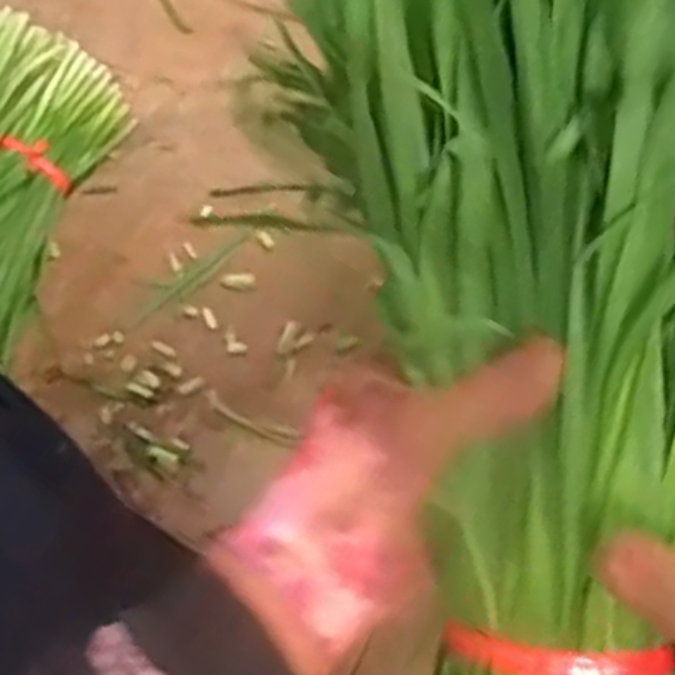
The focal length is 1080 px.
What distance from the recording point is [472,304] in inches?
15.17

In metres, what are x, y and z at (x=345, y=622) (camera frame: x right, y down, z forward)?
(0.003, 0.097, 0.371)

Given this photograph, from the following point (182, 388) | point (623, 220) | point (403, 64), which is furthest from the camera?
point (182, 388)

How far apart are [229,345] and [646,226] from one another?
22.93 inches

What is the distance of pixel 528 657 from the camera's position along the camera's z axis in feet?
1.255

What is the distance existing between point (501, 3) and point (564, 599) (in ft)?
0.706

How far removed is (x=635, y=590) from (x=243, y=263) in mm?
645

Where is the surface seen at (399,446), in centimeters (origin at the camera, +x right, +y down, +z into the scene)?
(2.1, 3.7, 37.0)

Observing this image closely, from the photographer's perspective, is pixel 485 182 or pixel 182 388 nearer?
pixel 485 182

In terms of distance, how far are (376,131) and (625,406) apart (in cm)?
13.5

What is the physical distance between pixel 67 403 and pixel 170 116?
29.3cm

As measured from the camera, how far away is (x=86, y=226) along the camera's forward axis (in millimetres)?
989

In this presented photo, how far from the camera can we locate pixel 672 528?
1.228 ft

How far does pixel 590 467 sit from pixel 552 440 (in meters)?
0.016

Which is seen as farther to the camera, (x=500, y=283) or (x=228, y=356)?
(x=228, y=356)

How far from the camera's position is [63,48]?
921 millimetres

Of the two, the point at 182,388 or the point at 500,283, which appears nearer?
the point at 500,283

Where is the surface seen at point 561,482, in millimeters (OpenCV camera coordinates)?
(78, 50, 370)

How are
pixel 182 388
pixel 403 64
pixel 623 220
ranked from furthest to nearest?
pixel 182 388
pixel 403 64
pixel 623 220

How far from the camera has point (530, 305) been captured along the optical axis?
0.375 meters

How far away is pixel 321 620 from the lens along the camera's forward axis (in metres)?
0.363

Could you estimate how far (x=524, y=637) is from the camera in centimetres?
38.4

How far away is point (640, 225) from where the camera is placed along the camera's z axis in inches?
13.94
